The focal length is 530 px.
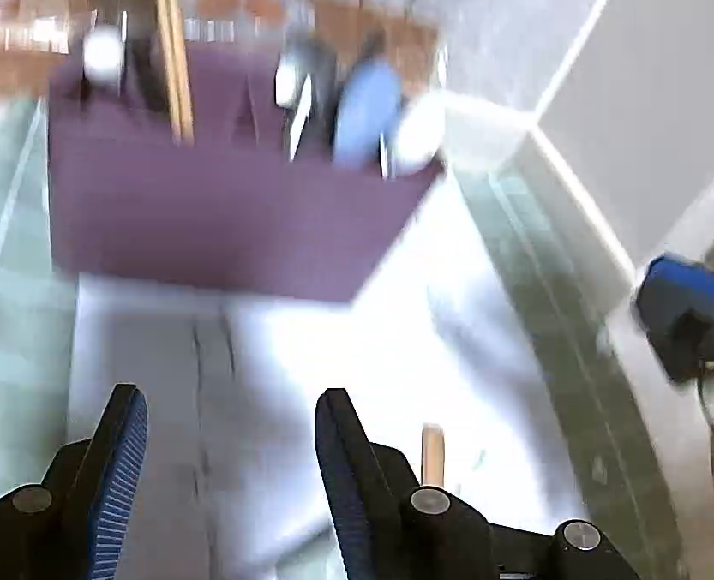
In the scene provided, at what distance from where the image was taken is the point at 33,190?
26.4 centimetres

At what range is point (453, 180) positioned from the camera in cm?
46.8

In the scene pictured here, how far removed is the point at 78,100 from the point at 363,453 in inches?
7.11

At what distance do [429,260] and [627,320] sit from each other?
8.06 inches

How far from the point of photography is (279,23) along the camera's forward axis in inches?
13.80

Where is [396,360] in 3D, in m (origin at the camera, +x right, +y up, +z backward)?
(0.024, -0.041, -0.313)

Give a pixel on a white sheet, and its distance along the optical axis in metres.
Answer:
(475, 368), 0.337 metres

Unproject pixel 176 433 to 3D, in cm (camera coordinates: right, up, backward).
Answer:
(-8.1, -6.8, -22.8)

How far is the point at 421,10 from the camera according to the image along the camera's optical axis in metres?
0.376

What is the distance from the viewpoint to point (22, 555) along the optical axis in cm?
5.6

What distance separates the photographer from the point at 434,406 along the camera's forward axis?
0.999 ft

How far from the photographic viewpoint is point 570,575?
0.067m

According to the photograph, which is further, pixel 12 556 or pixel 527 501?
pixel 527 501

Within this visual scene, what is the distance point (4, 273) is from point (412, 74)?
345mm

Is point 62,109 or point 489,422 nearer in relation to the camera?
point 62,109

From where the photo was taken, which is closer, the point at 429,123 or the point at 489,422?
the point at 429,123

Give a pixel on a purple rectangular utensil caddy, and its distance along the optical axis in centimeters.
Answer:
[226,214], 23.6 centimeters

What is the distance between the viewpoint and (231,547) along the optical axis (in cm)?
20.8

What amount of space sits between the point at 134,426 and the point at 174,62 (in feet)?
0.662
